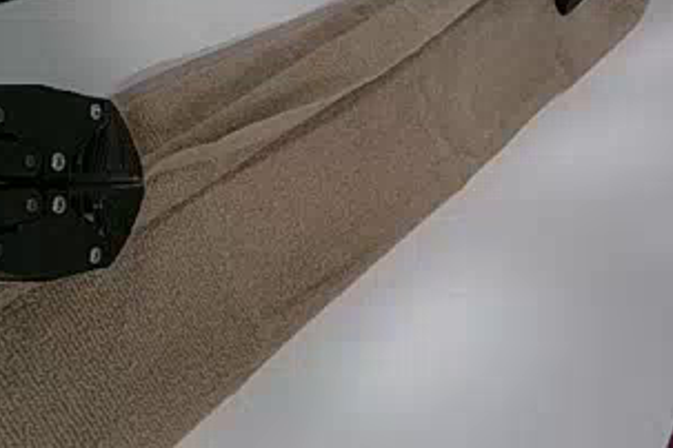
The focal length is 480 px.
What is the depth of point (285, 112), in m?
0.271
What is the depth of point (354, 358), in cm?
29.0
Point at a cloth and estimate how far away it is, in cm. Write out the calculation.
Pixel: (316, 131)
Edges: (143, 80), (336, 294)
Size in the image = sqrt((336 - 143)**2 + (294 - 80)**2) = 288 px
True size ~ 15.4 cm
Depth = focal length * true size / size in the image = 480 * 15.4 / 288 = 25.7 cm
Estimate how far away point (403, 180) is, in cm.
31.6
